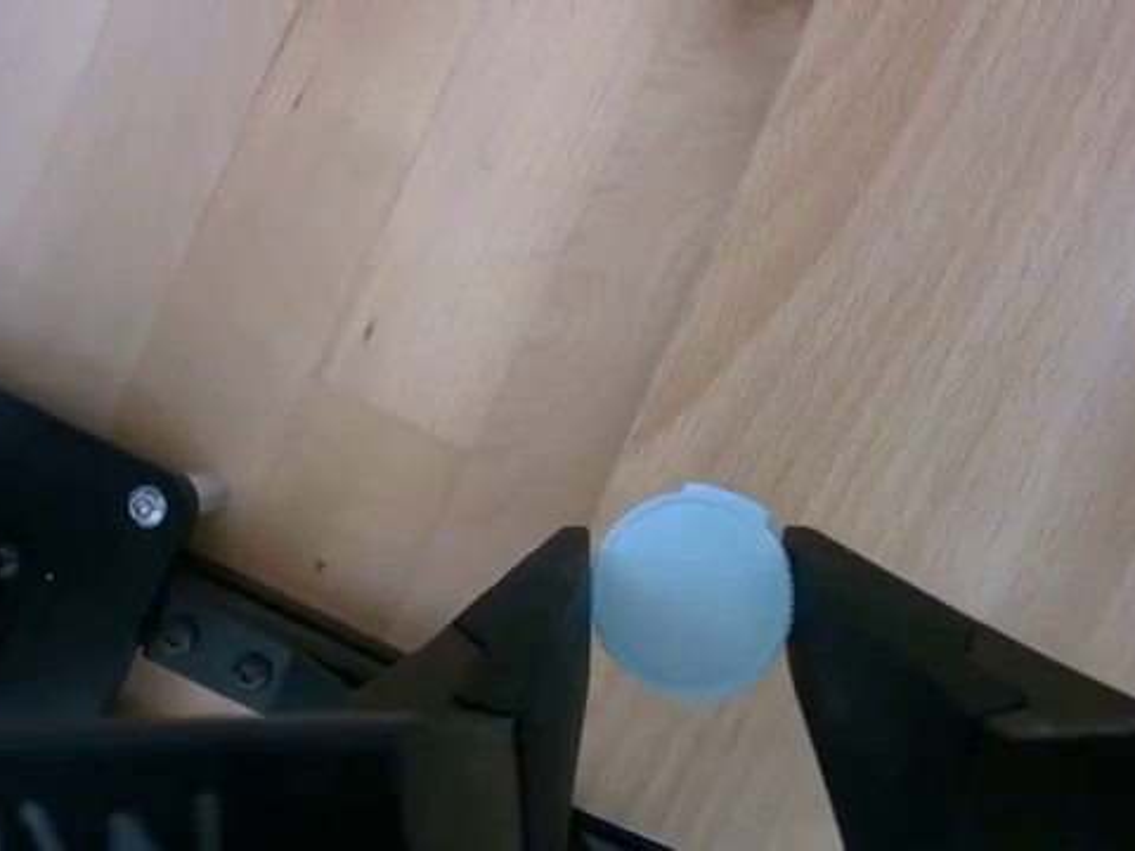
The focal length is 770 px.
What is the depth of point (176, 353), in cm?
20.8
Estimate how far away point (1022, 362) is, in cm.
15.8
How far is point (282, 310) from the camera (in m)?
0.207
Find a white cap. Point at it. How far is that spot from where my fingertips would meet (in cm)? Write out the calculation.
Where the fingertips would meet: at (683, 566), depth ≈ 11.0 cm
White cap: at (691, 589), depth ≈ 10.3 cm
Ahead = object depth − fingertip depth = 10.3 − 11.0 = -0.7 cm
Right of the fingertips ≈ 0.1 cm
Down from the fingertips ≈ 0.2 cm
Total distance = √(ahead² + right² + down²) = √((-0.7)² + 0.1² + 0.2²) = 0.7 cm
